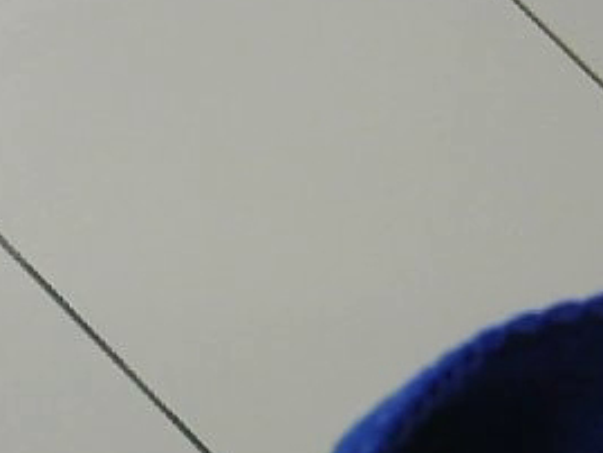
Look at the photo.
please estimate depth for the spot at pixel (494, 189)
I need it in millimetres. 786 millimetres
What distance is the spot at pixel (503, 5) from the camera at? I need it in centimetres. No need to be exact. 80 centimetres
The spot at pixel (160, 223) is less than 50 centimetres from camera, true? nope
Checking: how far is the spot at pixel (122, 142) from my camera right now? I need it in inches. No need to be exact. 31 inches
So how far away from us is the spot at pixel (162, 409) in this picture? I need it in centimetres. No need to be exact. 76 centimetres
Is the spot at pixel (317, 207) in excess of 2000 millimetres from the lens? nope
